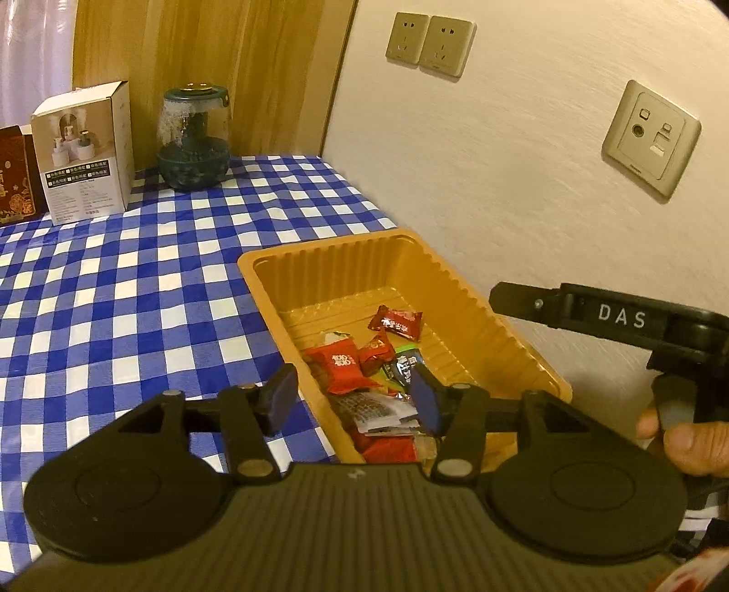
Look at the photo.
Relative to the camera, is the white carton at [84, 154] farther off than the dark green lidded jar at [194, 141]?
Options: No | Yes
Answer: No
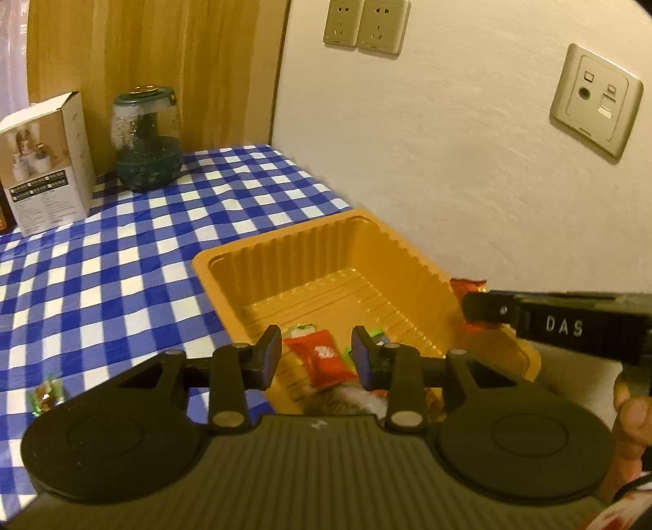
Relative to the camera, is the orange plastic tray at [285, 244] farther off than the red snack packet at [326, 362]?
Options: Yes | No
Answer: Yes
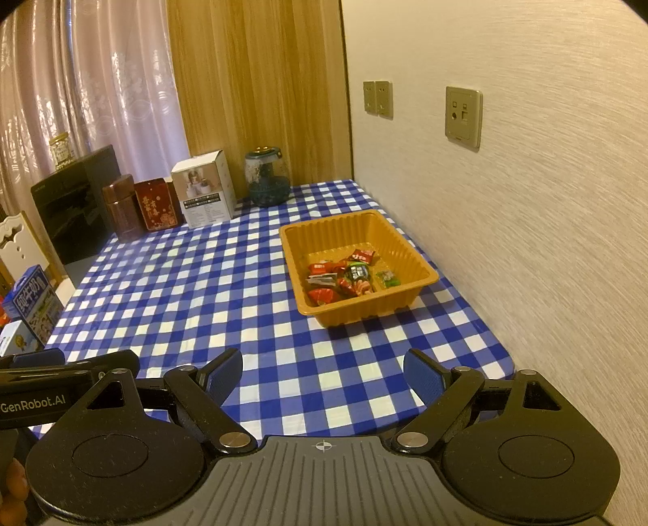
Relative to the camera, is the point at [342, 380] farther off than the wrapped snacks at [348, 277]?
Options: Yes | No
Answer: No
